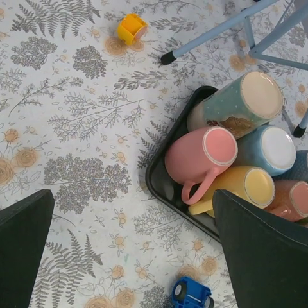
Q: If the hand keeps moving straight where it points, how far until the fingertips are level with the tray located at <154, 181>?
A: The forward distance from the fingertips along the tool axis to the tray located at <154, 181> is 177 mm.
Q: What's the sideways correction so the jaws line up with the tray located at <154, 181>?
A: The lateral shift required before the jaws line up with the tray located at <154, 181> is 27 mm right.
